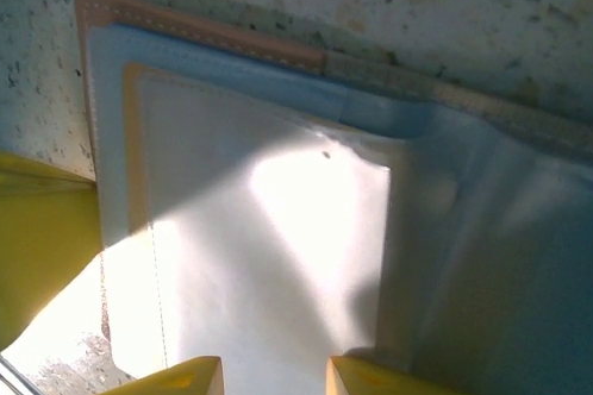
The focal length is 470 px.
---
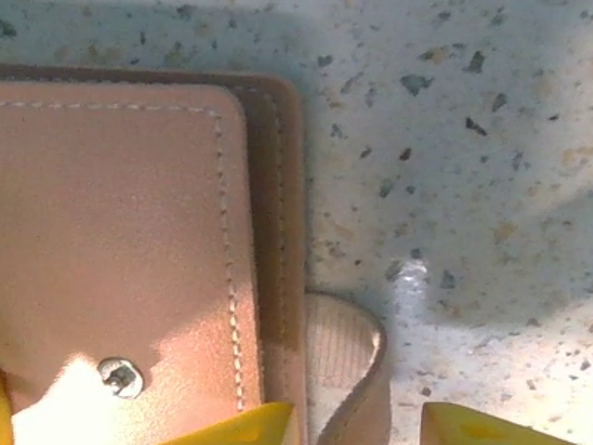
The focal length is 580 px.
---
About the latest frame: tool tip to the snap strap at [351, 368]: 0.02 m.
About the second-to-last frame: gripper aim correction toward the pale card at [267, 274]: 0.00 m to the left, 0.02 m up.
